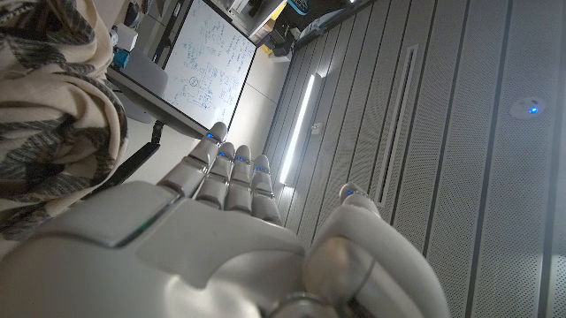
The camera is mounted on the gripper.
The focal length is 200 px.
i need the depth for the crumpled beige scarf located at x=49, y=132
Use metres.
Roughly 0.221 m
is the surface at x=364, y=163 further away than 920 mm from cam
Yes
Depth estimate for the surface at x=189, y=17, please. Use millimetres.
Roughly 1890 mm
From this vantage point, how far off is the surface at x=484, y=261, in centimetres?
Roughly 94.9 cm
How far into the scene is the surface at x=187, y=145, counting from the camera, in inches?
Roughly 86.6 in
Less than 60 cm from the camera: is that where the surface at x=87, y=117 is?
Yes
